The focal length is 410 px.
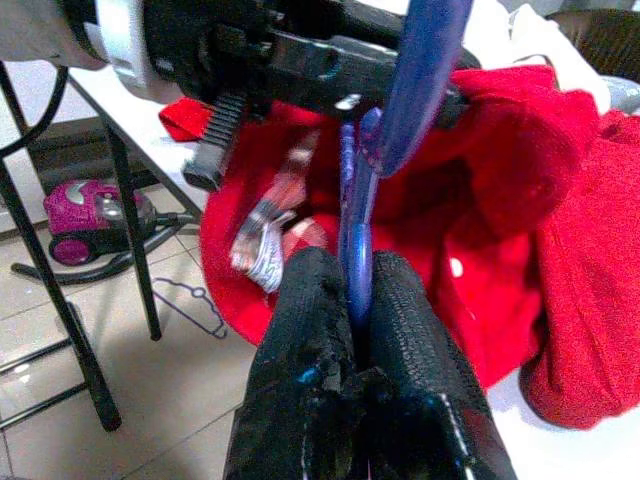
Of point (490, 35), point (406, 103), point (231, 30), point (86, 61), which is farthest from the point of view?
point (490, 35)

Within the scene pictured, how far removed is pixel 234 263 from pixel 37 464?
3.582 feet

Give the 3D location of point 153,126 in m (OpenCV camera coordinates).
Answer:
(-0.172, -0.115, 0.415)

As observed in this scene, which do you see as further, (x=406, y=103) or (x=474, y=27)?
(x=474, y=27)

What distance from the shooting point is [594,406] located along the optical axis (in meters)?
0.20

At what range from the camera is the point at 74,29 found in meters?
0.16

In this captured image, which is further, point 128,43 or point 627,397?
point 627,397

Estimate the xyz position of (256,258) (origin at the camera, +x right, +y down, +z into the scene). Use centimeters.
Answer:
(-3.1, 1.0, 20.1)

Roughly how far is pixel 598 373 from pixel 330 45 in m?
0.20

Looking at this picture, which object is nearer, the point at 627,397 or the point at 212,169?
the point at 212,169

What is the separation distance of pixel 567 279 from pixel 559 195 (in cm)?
7.8

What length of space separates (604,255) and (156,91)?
247 mm

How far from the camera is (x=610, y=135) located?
13.95 inches

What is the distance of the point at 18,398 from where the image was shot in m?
1.07

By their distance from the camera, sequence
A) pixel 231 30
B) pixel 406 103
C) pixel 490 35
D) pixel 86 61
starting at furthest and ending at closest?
pixel 490 35 > pixel 86 61 > pixel 231 30 > pixel 406 103

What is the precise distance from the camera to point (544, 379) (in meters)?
0.21

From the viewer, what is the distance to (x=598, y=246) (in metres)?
0.23

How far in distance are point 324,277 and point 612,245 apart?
23.4 centimetres

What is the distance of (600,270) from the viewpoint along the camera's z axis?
0.732ft

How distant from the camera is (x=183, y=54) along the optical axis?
13.1cm

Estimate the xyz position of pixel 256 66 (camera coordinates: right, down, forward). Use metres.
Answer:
(-0.021, -0.056, 0.131)

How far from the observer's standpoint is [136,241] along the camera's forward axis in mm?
949

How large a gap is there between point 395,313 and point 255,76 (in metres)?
0.10
